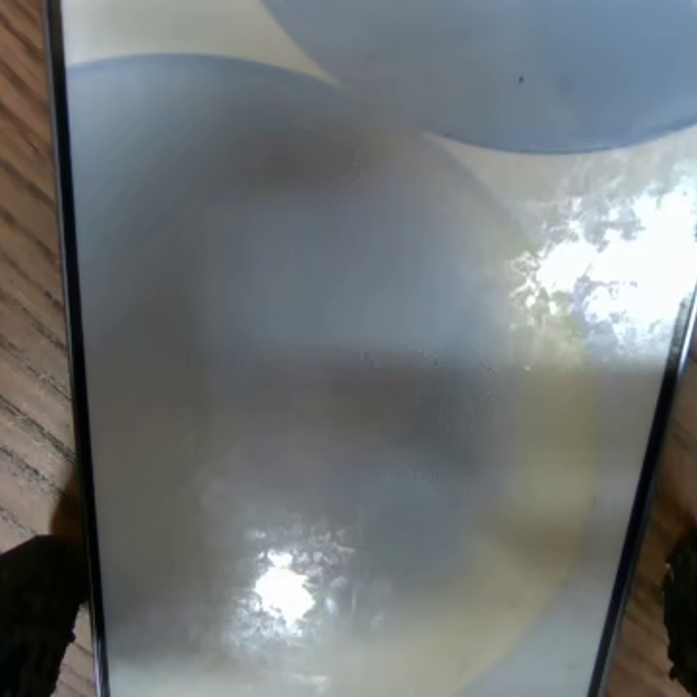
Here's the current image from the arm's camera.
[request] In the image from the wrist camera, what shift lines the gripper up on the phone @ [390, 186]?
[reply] Adjust 0.002m right and 0.056m up.
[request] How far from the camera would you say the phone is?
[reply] Roughly 0.077m from the viewpoint.
